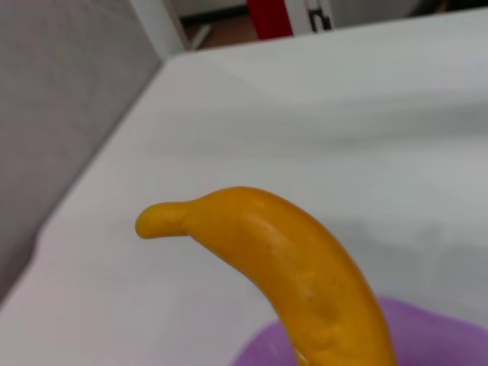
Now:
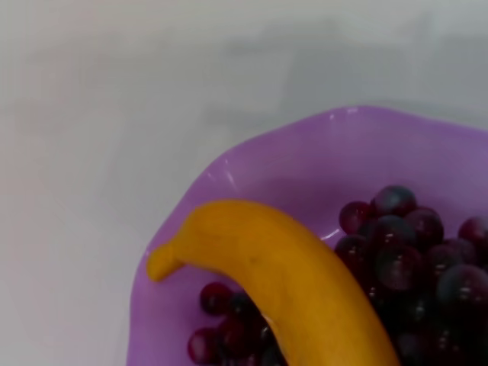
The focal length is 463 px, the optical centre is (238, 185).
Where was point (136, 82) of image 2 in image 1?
[182, 253]
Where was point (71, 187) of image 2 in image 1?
[114, 341]
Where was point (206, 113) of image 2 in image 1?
[241, 284]
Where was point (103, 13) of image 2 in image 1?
[159, 194]
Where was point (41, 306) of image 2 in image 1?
out of view
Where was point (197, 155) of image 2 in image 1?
[231, 321]
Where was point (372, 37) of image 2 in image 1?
[379, 235]
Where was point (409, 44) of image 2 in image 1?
[410, 244]
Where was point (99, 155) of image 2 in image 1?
[143, 314]
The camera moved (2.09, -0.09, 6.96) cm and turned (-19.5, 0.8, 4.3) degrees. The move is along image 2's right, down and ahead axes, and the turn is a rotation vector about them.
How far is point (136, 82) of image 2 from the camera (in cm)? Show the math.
Same point in image 1: (182, 253)
Lens distortion: small
With the camera's turn undone = (182, 253) rotated by (19.5, -0.8, -4.3) degrees = (174, 98)
Parallax in x = 174 - 136 = 38 px
Pixels from centre = 174 - 238 = -64 px
Depth = (focal length * move right - pixels from centre * move ahead) / parallax = (463 * 2.09 - (-64) * 6.96) / 38 = (967.67 - (-445.44)) / 38 = 1413.11 / 38 = 37.2 cm
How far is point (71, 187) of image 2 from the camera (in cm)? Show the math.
Same point in image 1: (114, 341)
Lens distortion: small
With the camera's turn undone = (114, 341) rotated by (19.5, -0.8, -4.3) degrees = (120, 187)
Parallax in x = 120 - 71 = 49 px
Pixels from centre = 120 - 238 = -118 px
Depth = (focal length * move right - pixels from centre * move ahead) / parallax = (463 * 2.09 - (-118) * 6.96) / 49 = (967.67 - (-821.28)) / 49 = 1788.95 / 49 = 36.5 cm
